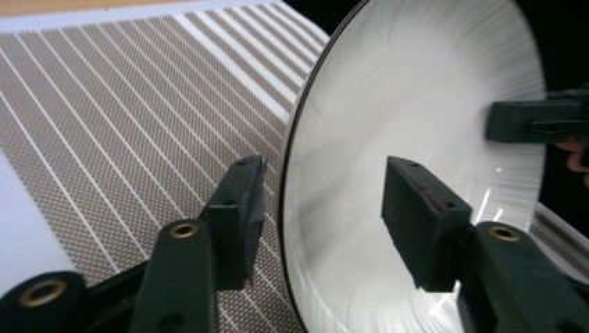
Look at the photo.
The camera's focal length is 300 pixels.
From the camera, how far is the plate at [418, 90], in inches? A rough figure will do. ~6 inches
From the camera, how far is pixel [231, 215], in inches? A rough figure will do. ~3 inches
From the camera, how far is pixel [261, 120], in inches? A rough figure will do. ~9 inches
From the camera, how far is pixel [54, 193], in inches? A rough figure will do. ~6 inches
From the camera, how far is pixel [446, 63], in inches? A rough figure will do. ~6 inches
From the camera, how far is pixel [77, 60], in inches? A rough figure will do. ~8 inches
